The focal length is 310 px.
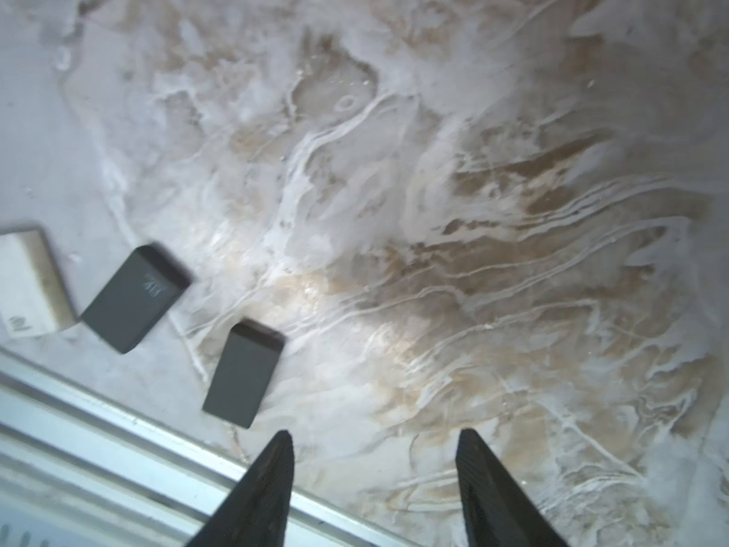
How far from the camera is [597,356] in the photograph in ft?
0.48

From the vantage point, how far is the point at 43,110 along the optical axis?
13.3 cm

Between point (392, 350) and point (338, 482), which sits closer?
point (392, 350)

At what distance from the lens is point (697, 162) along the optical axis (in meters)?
0.12

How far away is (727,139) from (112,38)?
0.25 meters

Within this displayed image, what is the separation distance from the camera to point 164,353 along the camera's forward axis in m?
0.16

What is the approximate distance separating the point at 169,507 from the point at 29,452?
0.263 feet

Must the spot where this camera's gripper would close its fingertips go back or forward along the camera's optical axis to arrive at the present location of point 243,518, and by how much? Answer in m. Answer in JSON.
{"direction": "back", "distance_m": 0.031}

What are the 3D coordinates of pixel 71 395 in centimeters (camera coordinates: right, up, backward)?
(-15.3, -6.0, -16.8)

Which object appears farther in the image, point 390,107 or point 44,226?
point 44,226

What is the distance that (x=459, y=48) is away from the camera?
0.391 ft

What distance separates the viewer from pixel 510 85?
0.398 feet

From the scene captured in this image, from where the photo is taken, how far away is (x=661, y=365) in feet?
0.48

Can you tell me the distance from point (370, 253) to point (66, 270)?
144 mm

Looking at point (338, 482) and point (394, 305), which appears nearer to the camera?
point (394, 305)

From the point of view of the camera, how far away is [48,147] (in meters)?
0.14

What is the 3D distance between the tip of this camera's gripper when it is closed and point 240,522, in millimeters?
44

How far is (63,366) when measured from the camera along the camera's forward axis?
16.4cm

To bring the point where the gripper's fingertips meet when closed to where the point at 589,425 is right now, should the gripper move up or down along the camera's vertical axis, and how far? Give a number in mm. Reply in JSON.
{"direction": "down", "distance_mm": 24}

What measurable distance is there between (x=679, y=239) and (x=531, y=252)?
6.6cm

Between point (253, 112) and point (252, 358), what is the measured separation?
0.10 metres

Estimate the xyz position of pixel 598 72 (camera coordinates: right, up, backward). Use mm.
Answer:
(94, 75, -118)

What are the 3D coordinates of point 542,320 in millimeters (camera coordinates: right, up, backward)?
(86, -21, -145)

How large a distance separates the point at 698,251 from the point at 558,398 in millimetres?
89

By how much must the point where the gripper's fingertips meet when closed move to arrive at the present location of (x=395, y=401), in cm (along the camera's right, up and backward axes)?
(1.2, -1.2, -6.4)
